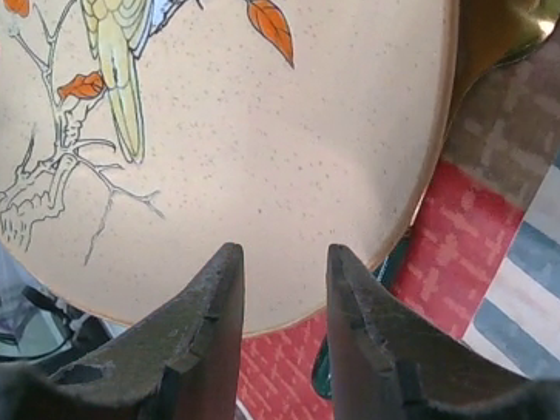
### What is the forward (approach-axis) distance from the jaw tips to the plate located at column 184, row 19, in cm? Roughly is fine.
7 cm

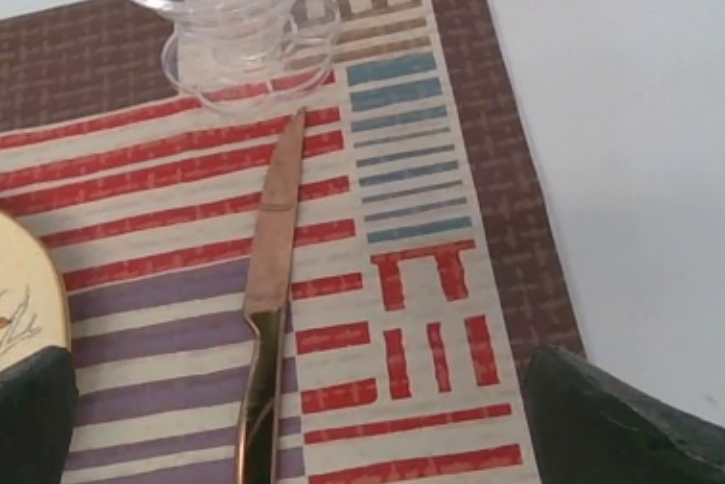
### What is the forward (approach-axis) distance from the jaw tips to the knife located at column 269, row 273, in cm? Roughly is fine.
13 cm

